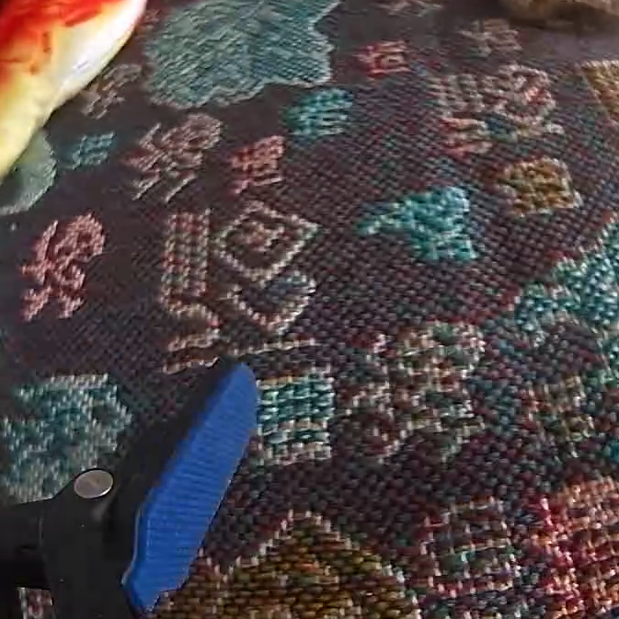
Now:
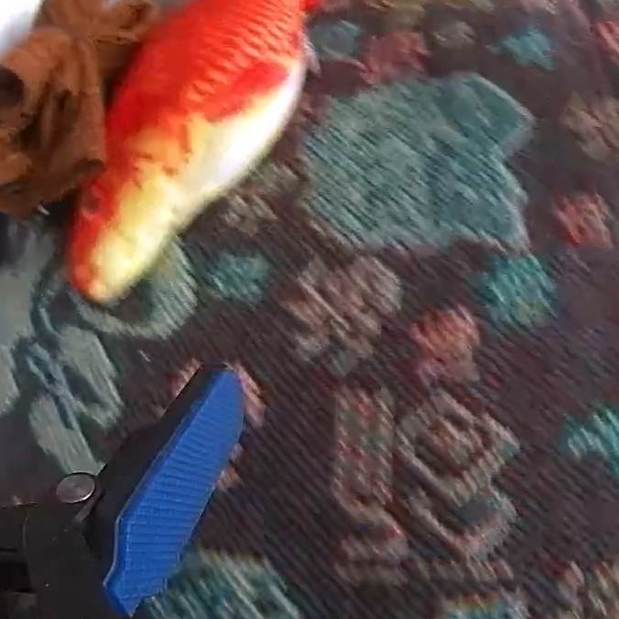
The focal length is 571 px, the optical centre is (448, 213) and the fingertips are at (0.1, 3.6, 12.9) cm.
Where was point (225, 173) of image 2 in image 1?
[81, 70]
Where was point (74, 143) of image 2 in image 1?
out of view
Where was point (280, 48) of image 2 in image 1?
out of view
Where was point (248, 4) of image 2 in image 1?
out of view
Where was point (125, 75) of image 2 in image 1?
[0, 9]
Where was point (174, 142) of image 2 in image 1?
[38, 46]
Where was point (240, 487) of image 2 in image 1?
[83, 311]
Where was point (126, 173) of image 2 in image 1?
out of view
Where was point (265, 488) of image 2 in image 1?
[104, 308]
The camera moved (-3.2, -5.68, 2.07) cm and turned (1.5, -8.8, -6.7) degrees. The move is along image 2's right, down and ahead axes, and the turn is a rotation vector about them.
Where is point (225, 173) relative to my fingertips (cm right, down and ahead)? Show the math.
Match in image 1: (81, 70)
Lens distortion: too large to triangulate
Estimated depth ≈ 20.4 cm
Right of the camera ≈ -8.4 cm
Down from the camera ≈ -1.5 cm
Offset = (right, down, depth) - fingertips = (-8.4, -1.5, 20.4) - (0.1, 3.6, 12.9) = (-8.5, -5.1, 7.5) cm
Between the fingers? no
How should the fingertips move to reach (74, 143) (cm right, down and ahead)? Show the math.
Match in image 1: out of view, so can't triangulate
Estimated depth ≈ 18.3 cm
Right of the camera ≈ -14.3 cm
Down from the camera ≈ -2.6 cm
Offset = (right, down, depth) - fingertips = (-14.3, -2.6, 18.3) - (0.1, 3.6, 12.9) = (-14.4, -6.2, 5.4) cm
Between the fingers? no
